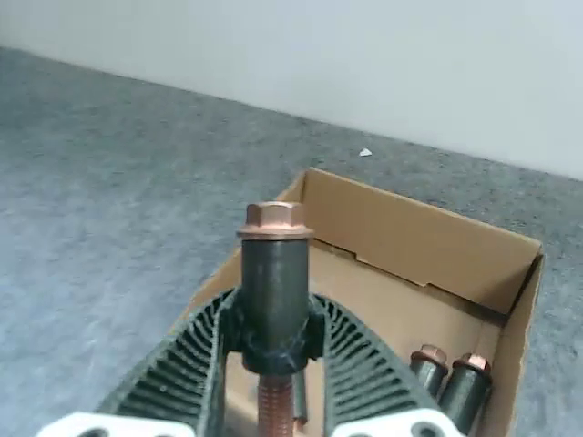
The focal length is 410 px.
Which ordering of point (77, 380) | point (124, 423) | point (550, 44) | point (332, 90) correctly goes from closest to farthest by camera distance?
point (124, 423)
point (77, 380)
point (550, 44)
point (332, 90)

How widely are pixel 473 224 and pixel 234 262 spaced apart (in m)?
0.139

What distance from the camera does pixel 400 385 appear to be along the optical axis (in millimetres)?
84

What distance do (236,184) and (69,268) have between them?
140 millimetres

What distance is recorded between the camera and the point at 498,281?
0.242 metres

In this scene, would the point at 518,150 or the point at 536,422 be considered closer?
the point at 536,422

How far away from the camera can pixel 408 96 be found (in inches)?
14.16

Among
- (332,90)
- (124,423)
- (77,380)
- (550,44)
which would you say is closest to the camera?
(124,423)

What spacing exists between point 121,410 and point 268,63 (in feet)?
1.231

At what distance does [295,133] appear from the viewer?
40.1 centimetres

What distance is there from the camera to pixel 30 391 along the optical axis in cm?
23.5

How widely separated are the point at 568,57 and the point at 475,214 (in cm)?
12.6

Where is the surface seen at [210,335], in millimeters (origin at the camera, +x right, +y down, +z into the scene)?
(-22, 28, 99)

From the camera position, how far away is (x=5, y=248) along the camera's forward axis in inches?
12.29

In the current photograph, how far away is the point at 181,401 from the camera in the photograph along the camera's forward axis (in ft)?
0.257

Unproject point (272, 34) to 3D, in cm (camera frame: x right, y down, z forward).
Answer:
(-2.6, -16.9, 37.8)

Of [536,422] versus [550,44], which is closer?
[536,422]

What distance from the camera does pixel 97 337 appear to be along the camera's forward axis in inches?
10.15

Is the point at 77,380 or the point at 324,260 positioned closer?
the point at 77,380

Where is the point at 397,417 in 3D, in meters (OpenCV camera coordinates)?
(0.017, 0.036, 0.074)

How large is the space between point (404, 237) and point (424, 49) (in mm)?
164

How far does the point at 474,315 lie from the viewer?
256 mm

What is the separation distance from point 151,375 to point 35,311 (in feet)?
0.786
